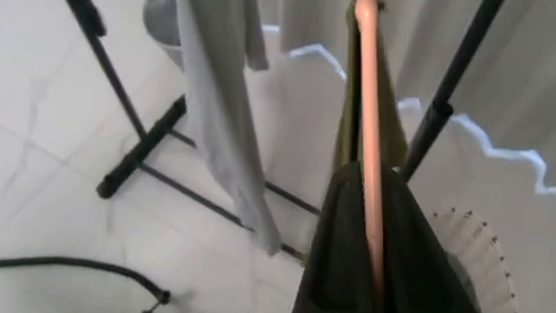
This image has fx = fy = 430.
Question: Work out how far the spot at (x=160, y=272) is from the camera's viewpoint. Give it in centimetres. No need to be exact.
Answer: 122 cm.

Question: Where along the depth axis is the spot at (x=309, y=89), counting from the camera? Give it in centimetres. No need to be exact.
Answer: 153 cm.

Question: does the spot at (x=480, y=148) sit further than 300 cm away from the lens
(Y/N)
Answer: N.

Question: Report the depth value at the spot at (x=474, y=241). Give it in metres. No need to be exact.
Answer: 0.83 m.

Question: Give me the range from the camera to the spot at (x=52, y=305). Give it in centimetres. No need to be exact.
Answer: 115 cm.

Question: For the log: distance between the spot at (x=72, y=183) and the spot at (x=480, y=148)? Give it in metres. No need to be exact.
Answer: 1.32 m.

